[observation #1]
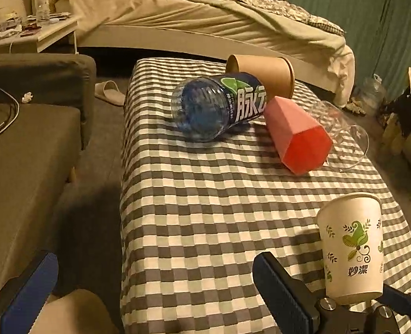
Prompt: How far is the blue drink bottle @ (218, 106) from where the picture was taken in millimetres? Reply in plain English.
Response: In camera coordinates, the blue drink bottle @ (218, 106) has a depth of 237 mm.

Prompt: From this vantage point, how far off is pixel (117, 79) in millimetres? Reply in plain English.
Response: The camera depth at pixel (117, 79) is 1373 mm.

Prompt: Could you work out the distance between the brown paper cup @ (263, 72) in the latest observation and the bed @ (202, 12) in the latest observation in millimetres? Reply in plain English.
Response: The vector from the brown paper cup @ (263, 72) in the latest observation to the bed @ (202, 12) in the latest observation has a length of 1086 mm.

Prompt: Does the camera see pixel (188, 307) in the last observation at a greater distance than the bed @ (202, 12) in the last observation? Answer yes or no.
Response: No

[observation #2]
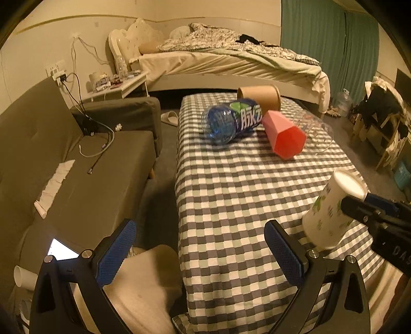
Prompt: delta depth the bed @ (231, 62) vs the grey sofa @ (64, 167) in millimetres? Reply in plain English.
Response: The bed @ (231, 62) is farther from the camera than the grey sofa @ (64, 167) by 506 mm.

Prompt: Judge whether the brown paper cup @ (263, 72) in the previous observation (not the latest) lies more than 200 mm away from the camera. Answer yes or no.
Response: Yes

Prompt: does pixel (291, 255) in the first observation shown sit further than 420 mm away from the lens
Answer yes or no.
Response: No

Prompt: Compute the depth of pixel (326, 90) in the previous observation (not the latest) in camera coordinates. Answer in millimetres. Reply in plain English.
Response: The camera is separated from pixel (326, 90) in the previous observation (not the latest) by 1618 mm.

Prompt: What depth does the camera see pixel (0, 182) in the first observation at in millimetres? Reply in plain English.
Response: From the lens, pixel (0, 182) in the first observation is about 370 mm away.

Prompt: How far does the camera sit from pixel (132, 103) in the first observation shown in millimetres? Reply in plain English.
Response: The camera depth at pixel (132, 103) in the first observation shown is 312 mm.

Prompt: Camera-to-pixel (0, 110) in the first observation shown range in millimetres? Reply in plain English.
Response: Pixel (0, 110) in the first observation shown sits 523 mm from the camera.

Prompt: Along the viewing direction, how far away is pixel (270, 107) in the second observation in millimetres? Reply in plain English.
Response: The depth of pixel (270, 107) in the second observation is 297 mm.

